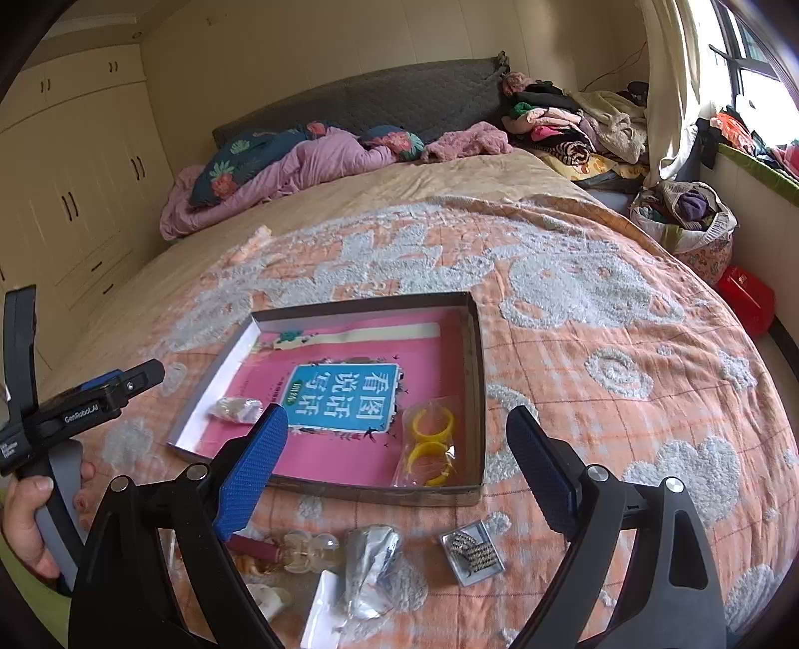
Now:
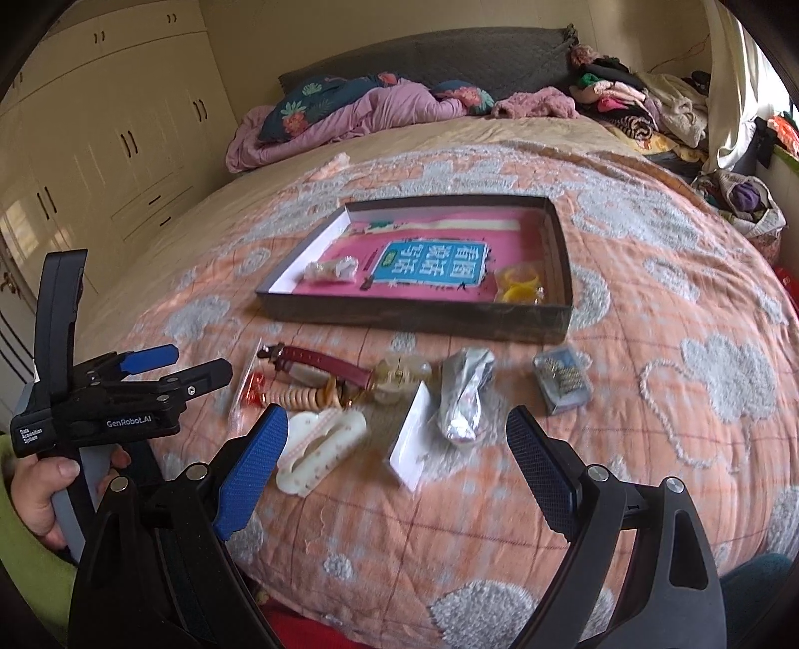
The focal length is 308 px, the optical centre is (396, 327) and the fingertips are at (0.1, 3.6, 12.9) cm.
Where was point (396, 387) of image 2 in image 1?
[302, 565]
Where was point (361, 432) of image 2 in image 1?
[278, 608]
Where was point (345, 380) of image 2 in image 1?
[256, 556]
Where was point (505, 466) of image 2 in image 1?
[417, 631]
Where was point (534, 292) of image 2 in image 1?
[443, 453]
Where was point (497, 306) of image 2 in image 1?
[395, 491]
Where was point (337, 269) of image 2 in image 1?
[240, 416]
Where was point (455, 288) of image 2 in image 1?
[361, 437]
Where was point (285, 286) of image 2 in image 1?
[195, 428]
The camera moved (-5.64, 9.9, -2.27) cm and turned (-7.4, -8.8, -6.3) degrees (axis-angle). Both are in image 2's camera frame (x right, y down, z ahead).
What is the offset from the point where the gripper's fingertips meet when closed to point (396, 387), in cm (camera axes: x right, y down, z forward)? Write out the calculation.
In image 1: (302, 565)
Lens distortion: too large to triangulate
Depth ≈ 21.5 cm
Right of the camera = (x - centre x) × depth / focal length = (396 - 396) × 21.5 / 308 = 0.0 cm
Down from the camera = (y - centre y) × depth / focal length = (387 - 327) × 21.5 / 308 = 4.2 cm
From the fingertips = (right, down, depth) - fingertips = (0.0, 4.2, 21.5) - (0.1, 3.6, 12.9) = (-0.1, 0.6, 8.6) cm
Between the fingers? no
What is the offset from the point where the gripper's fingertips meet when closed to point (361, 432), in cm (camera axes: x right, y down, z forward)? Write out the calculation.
In image 1: (278, 608)
Lens distortion: too large to triangulate
Depth ≈ 19.5 cm
Right of the camera ≈ -2.3 cm
Down from the camera ≈ 7.0 cm
From the fingertips = (right, down, depth) - fingertips = (-2.3, 7.0, 19.5) - (0.1, 3.6, 12.9) = (-2.4, 3.4, 6.6) cm
Between the fingers? no
